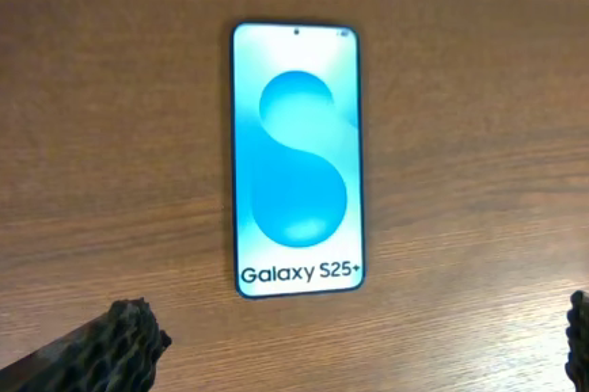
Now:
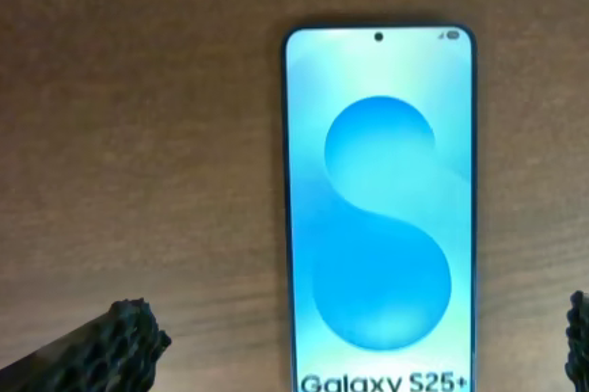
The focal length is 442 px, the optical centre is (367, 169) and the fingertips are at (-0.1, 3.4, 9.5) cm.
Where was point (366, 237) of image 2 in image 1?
[288, 166]
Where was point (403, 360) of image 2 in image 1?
[315, 253]
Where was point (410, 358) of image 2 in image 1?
[319, 252]
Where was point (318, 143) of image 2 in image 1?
[255, 100]
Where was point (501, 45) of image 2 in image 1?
[376, 44]
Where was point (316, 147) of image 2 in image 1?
[254, 103]
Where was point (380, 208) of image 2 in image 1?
[299, 145]
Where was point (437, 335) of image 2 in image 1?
[338, 235]
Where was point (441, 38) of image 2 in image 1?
[337, 35]
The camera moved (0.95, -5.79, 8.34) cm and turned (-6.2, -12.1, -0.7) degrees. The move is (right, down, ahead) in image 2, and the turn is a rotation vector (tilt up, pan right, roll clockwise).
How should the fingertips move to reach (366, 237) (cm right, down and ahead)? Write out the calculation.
Match in image 1: (288, 166)
Lens distortion: small
Corrected for the turn = (288, 166) rotated by (6.2, 12.1, 0.7) degrees = (382, 118)
Disparity in y = 118 - 237 = -119 px
Pixels from centre = 118 - 169 = -51 px
Depth = (focal length * move down - pixels from centre * move ahead) / disparity = (442 * (-5.79) - (-51) * 8.34) / (-119) = (-2559.18 - (-425.34)) / (-119) = -2133.84 / (-119) = 17.9 cm
Right of the camera = (x - centre x) * depth / focal length = (366 - 367) * 17.9 / 442 = 0.0 cm
Down from the camera = (y - centre y) * depth / focal length = (237 - 169) * 17.9 / 442 = 2.8 cm
From the fingertips = (right, down, depth) - fingertips = (0.0, 2.8, 17.9) - (-0.1, 3.4, 9.5) = (0.1, -0.6, 8.4) cm
Is that point where the fingertips would close? no
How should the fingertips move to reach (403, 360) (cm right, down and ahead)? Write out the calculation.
Match in image 1: (315, 253)
Lens distortion: small
Corrected for the turn = (315, 253) rotated by (6.2, 12.1, 0.7) degrees = (408, 204)
Disparity in y = 204 - 360 = -156 px
Pixels from centre = 204 - 169 = 35 px
Depth = (focal length * move down - pixels from centre * move ahead) / disparity = (442 * (-5.79) - 35 * 8.34) / (-156) = (-2559.18 - 291.9) / (-156) = -2851.08 / (-156) = 18.3 cm
Right of the camera = (x - centre x) * depth / focal length = (403 - 367) * 18.3 / 442 = 1.5 cm
Down from the camera = (y - centre y) * depth / focal length = (360 - 169) * 18.3 / 442 = 7.9 cm
From the fingertips = (right, down, depth) - fingertips = (1.5, 7.9, 18.3) - (-0.1, 3.4, 9.5) = (1.6, 4.5, 8.8) cm
Is that point where the fingertips would close? no
